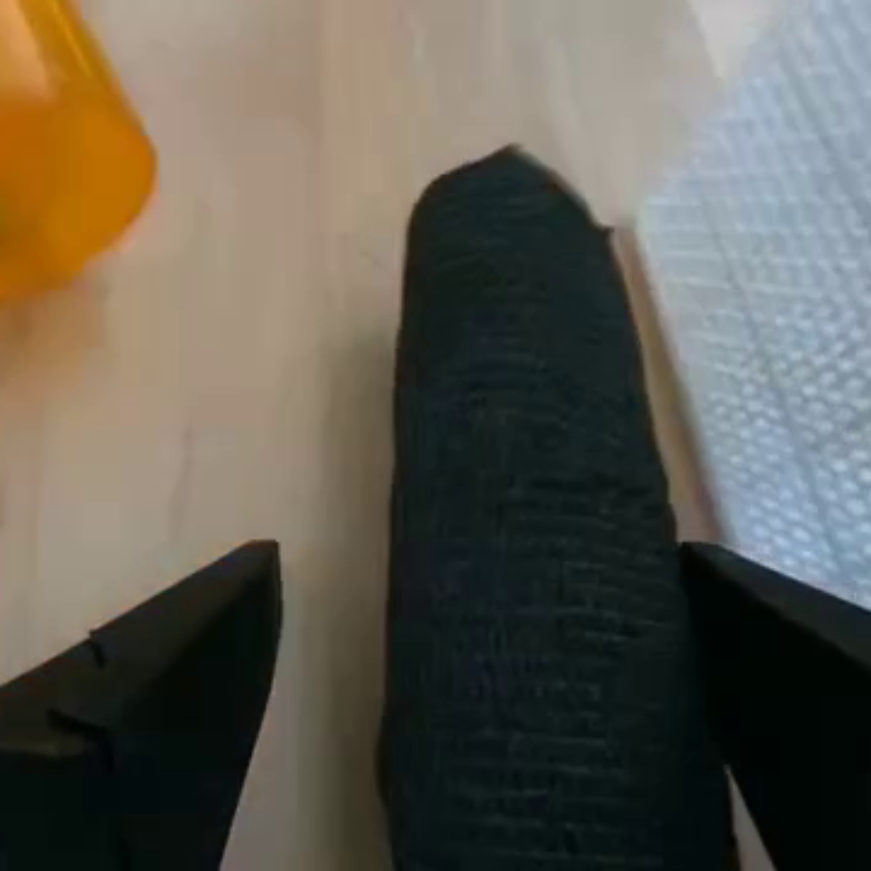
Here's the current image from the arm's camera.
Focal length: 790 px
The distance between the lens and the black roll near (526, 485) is 0.091 m.
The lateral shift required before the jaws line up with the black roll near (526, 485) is 0.005 m to the right.
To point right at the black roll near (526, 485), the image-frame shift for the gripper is up.
